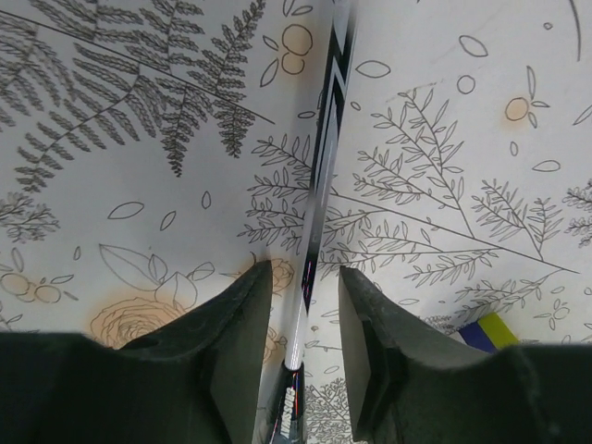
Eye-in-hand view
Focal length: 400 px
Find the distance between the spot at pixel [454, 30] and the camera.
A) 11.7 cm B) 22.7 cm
A
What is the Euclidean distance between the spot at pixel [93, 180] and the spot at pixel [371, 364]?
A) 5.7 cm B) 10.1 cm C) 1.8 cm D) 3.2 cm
B
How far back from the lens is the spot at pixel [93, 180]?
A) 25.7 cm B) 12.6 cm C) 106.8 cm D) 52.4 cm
B
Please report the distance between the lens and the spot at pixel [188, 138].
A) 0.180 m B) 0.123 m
B
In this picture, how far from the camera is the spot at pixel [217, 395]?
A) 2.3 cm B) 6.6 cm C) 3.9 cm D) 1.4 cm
B
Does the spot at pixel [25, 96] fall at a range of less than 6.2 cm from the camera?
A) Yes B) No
B
